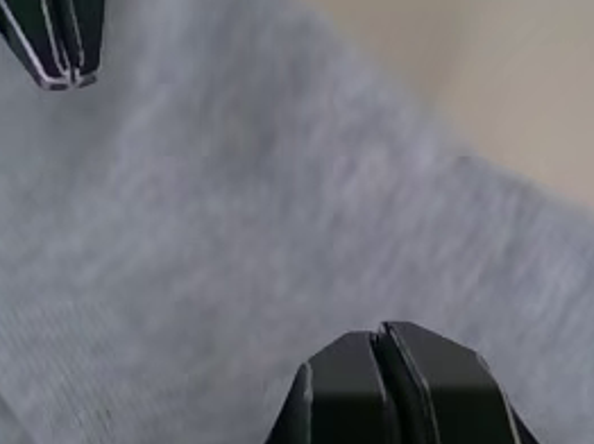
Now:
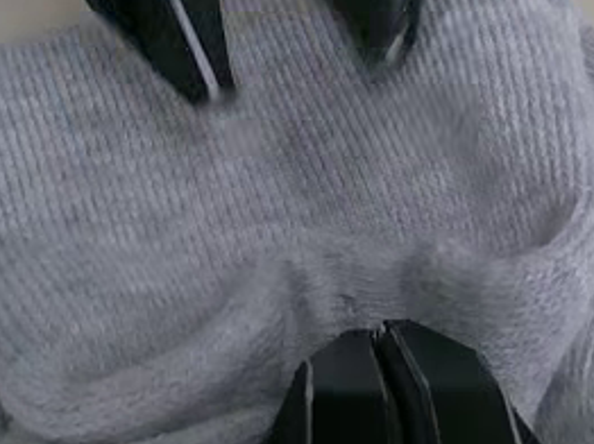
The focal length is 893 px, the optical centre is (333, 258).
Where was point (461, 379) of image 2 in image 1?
on the gripper
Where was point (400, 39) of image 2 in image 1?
moved
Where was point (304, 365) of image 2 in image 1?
on the gripper
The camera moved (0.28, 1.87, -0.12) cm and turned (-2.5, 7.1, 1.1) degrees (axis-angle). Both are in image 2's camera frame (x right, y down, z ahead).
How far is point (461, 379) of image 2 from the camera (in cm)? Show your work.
Match in image 1: it moves with the camera, so can't triangulate
Estimated depth ≈ 7.6 cm
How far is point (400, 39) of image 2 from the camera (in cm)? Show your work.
Match in image 1: it moved, so can't triangulate
Estimated depth ≈ 10.3 cm
